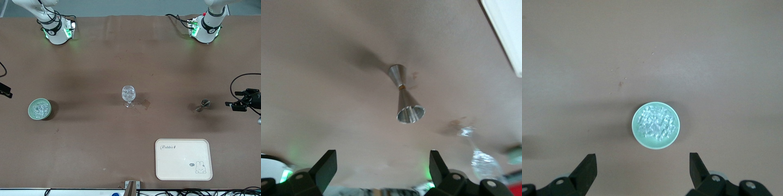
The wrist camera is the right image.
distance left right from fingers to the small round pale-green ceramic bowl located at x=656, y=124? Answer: Right by 2.1 centimeters.
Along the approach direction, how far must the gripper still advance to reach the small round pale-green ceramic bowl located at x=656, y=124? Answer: Approx. 30.3 centimeters.
